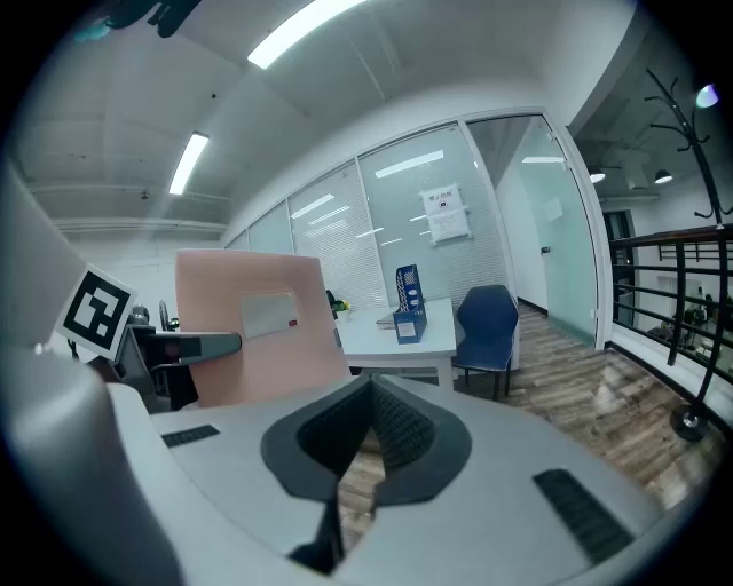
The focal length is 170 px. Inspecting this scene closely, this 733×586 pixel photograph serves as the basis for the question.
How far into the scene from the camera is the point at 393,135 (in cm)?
138.0

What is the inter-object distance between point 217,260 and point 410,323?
22.79 inches

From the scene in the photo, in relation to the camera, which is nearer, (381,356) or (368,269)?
(381,356)

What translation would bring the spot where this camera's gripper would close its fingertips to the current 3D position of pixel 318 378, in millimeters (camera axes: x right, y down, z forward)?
(-80, 94, 163)

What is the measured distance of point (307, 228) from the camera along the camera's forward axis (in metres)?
1.929

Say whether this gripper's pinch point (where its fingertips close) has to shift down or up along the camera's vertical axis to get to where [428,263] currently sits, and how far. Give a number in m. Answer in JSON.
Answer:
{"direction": "up", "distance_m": 0.292}

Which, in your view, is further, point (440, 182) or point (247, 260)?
point (440, 182)

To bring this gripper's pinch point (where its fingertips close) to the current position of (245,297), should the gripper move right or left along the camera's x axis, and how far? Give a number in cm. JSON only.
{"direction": "left", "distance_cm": 16.0}

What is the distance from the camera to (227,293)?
0.183 metres

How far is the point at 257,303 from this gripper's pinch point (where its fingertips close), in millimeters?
188

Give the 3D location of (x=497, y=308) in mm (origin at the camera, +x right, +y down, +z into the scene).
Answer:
(875, 117, 1032)

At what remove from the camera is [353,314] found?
5.321 feet

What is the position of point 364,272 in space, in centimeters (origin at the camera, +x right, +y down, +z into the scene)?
(-5.4, -18.3, 169.1)

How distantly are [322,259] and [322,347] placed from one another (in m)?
1.706

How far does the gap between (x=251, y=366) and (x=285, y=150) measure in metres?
2.983

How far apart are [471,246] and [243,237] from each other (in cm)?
332.4

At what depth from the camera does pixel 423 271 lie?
4.813 ft

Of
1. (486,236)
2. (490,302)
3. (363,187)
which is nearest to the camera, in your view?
(490,302)

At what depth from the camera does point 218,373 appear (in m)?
0.149

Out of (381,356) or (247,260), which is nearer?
(247,260)

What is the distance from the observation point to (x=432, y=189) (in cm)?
133.9

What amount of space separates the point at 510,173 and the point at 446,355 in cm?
331.8

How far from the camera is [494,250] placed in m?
1.213

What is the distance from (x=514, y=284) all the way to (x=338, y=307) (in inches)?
56.45

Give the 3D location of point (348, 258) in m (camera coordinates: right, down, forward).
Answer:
(-0.220, -0.343, 1.744)

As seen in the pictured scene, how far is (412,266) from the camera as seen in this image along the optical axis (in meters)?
0.804

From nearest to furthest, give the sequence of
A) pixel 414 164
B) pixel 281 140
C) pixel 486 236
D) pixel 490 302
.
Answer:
pixel 490 302 < pixel 486 236 < pixel 414 164 < pixel 281 140
